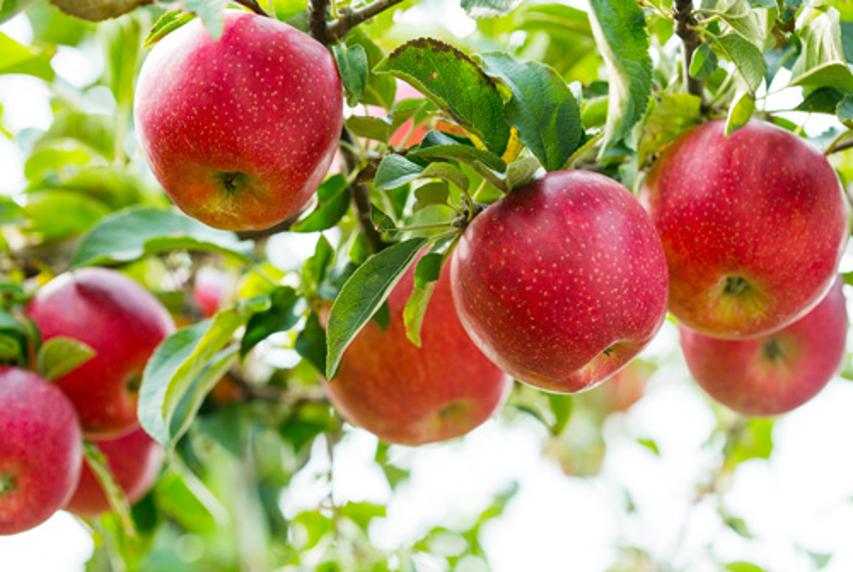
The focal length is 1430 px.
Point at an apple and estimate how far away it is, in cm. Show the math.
Position in the image: (239, 120)
Edges: (234, 11), (244, 229)
Span in the image = √((244 − 234)² + (229 − 11)²) = 218 px
Physical span ≈ 7.7 cm
Depth = focal length × physical span ÷ span in the image = 1430 × 7.7 ÷ 218 = 50.5 cm
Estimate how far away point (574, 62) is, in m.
0.737
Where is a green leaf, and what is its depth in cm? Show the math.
Position in the image: (152, 238)
Edges: (81, 241), (249, 243)
Span in the image = √((249 − 81)² + (243 − 241)²) = 168 px
Physical span ≈ 8.1 cm
Depth = focal length × physical span ÷ span in the image = 1430 × 8.1 ÷ 168 = 68.9 cm
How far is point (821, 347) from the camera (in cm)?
65.7
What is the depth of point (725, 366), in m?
0.649
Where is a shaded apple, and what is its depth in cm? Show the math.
Position in the image: (562, 280)
Edges: (505, 371), (621, 186)
Span in the image = √((621 − 505)² + (371 − 186)²) = 218 px
Physical span ≈ 7.8 cm
Depth = focal length × physical span ÷ span in the image = 1430 × 7.8 ÷ 218 = 51.2 cm
